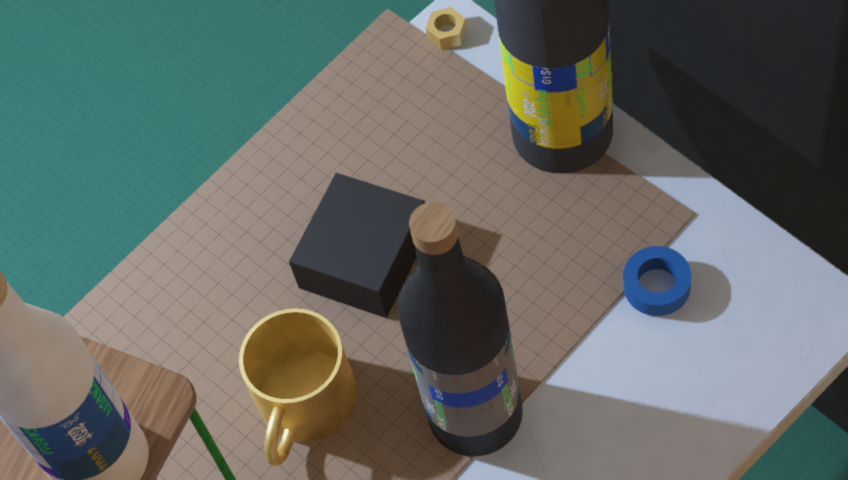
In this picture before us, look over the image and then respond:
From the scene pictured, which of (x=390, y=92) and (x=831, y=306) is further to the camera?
(x=390, y=92)

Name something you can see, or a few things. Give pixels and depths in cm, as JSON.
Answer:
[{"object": "mug", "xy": [293, 371], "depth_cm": 138.5}]

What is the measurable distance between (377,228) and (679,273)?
24.8 centimetres

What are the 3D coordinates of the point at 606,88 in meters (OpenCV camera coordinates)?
(0.149, -0.124, 1.386)

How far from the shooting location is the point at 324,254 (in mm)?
1386

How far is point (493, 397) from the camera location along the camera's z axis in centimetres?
125.4

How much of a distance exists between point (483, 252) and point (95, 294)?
0.333 metres

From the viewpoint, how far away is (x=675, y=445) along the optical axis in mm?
1321

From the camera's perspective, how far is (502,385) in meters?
1.252

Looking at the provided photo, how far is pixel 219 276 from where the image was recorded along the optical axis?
1.443 m

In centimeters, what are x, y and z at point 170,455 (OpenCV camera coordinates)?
(-20.4, 17.3, 136.6)

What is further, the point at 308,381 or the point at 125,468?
the point at 308,381

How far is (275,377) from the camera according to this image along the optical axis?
4.543 ft

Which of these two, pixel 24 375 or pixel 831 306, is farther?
pixel 831 306

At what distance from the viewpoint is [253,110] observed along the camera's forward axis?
231.3 cm

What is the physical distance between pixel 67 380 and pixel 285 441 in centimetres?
45.4

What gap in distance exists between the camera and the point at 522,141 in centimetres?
143.8

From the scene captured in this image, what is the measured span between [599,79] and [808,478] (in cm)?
78.5
